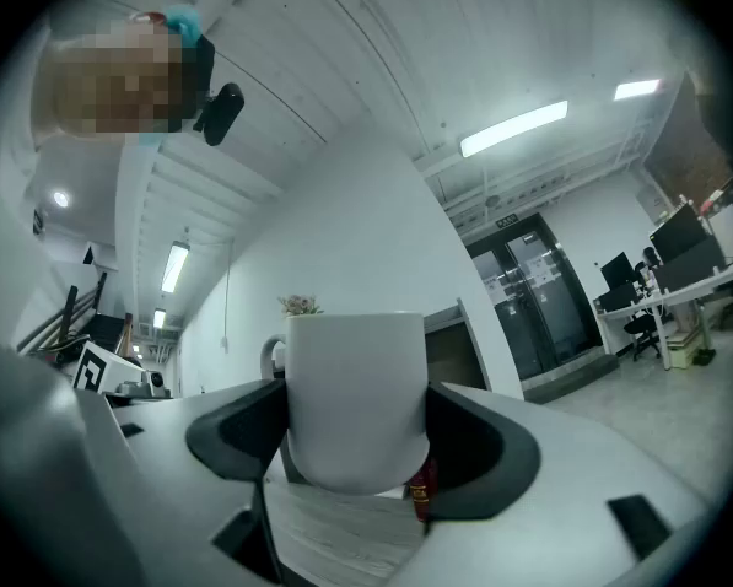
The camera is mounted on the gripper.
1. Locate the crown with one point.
no crown visible
